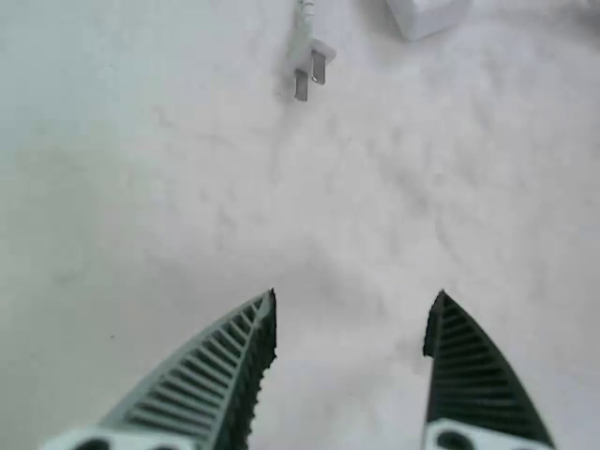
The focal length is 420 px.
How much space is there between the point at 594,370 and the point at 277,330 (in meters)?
0.12

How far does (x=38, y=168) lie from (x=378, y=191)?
0.16 meters

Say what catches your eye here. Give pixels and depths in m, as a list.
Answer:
- white table [188, 187]: 0.190 m
- loose two-prong plug [307, 61]: 0.176 m

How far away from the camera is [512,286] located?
0.549 feet

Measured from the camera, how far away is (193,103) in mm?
195

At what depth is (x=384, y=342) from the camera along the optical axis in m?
0.17

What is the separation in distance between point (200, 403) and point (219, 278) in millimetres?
98

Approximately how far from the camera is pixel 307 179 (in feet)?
0.60

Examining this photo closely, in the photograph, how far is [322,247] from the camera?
0.18m

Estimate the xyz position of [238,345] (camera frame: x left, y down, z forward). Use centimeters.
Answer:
(1.5, 2.9, 10.2)

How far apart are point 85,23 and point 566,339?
25.6 cm

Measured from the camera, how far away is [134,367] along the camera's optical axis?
181 mm

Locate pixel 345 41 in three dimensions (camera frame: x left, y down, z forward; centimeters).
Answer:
(-2.0, -8.2, 19.1)

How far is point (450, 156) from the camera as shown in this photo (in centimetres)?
17.8

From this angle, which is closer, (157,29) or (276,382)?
(276,382)

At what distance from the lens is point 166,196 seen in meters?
0.19

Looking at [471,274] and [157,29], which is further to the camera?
[157,29]
